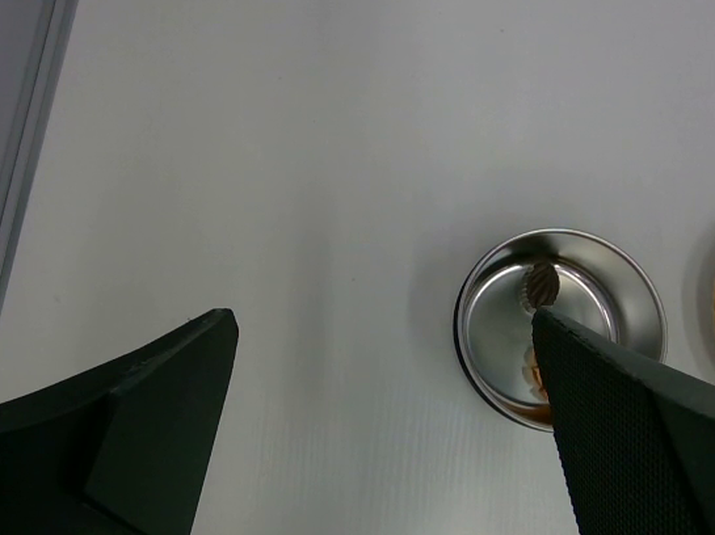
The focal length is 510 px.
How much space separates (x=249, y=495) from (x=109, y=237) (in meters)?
0.219

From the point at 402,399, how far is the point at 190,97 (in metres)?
0.292

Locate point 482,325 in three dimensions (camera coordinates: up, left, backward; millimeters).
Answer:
(-40, -85, -348)

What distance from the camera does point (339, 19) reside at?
1.382ft

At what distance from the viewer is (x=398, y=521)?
1.097 feet

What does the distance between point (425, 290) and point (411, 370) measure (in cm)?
5.7

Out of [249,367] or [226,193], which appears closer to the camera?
[249,367]

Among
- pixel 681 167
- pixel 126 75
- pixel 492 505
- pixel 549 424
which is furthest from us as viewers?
pixel 126 75

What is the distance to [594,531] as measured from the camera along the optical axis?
4.14 inches

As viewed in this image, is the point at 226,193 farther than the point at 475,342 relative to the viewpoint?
Yes

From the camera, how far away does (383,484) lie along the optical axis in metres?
0.340

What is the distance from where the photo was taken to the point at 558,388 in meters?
0.127

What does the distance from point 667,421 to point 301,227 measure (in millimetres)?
325

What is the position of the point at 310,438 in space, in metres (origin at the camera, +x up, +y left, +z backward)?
(-0.116, 0.032, -0.351)

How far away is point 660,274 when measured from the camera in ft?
1.140

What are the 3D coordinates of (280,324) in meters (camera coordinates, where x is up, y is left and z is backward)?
(-0.041, 0.055, -0.370)

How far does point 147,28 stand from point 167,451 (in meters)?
0.437

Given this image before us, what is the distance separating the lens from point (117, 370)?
3.97 inches

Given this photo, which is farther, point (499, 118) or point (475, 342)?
point (499, 118)

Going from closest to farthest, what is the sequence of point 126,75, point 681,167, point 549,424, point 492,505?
point 549,424, point 492,505, point 681,167, point 126,75

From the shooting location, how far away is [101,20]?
449 millimetres

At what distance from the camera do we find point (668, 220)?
35.4cm
